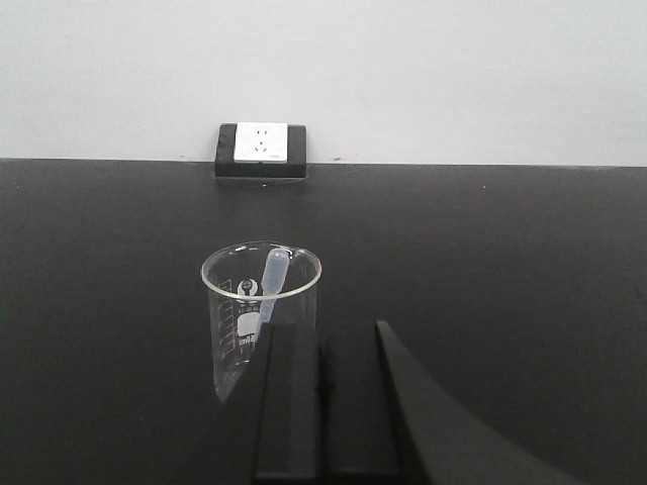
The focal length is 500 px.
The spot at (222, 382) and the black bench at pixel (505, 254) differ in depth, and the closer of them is the spot at (222, 382).
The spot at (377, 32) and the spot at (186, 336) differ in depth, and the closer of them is the spot at (186, 336).
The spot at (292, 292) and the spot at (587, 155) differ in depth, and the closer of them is the spot at (292, 292).
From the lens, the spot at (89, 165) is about 831 mm away.
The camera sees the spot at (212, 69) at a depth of 807 mm.
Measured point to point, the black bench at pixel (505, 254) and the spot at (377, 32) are 430 mm apart.
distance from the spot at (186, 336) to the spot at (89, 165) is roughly 546 mm
